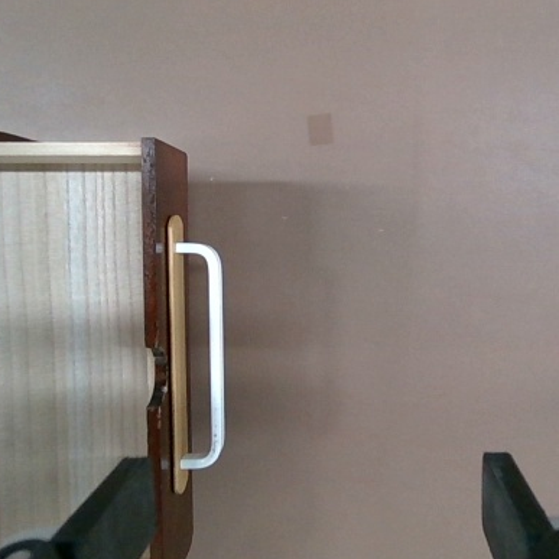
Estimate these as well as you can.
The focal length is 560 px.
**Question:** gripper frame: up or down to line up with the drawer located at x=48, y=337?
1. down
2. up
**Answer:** 1

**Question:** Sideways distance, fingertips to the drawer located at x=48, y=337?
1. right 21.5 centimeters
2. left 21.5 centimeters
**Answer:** 2

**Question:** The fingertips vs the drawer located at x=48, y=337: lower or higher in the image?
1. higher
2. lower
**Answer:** 2

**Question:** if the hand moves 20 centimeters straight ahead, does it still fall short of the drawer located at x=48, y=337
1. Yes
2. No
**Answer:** 1

